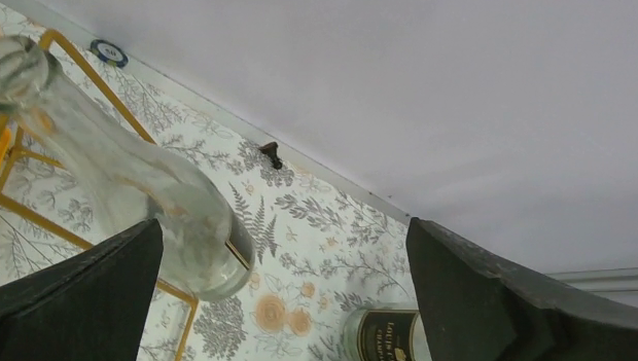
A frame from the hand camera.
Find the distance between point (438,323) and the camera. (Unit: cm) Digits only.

12.2

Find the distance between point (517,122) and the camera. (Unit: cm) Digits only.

44.4

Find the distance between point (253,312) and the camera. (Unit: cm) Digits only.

47.1

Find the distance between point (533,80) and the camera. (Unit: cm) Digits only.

38.9

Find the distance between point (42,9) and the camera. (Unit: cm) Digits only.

41.3

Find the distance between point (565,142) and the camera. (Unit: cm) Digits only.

45.7

